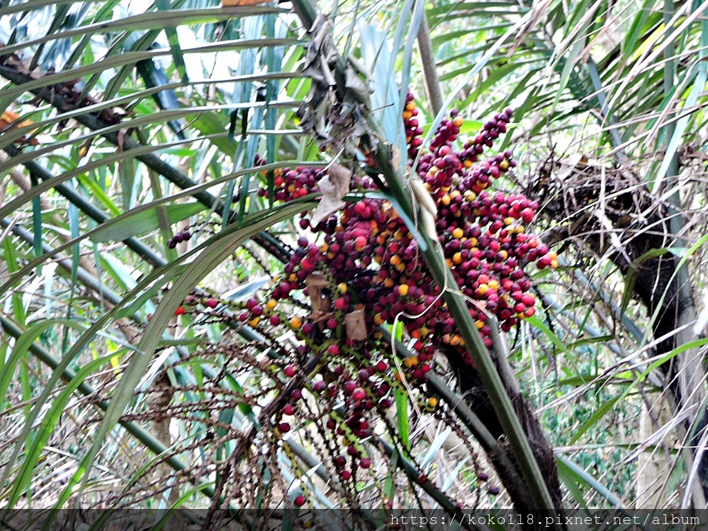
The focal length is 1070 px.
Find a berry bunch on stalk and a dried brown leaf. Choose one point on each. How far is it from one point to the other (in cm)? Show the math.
Berry bunch on stalk: pixel (397, 278), depth ≈ 145.9 cm
Dried brown leaf: pixel (332, 192), depth ≈ 119.7 cm
Difference in the image plane ≈ 13.0 cm
Depth difference = 145.9 − 119.7 = 26.2 cm
Distance = √(difference in the image plane² + depth difference²) = √(13.0² + 26.2²) = 29.2 cm
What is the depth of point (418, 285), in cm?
146.5
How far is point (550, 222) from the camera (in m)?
1.960
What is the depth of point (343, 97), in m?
1.191
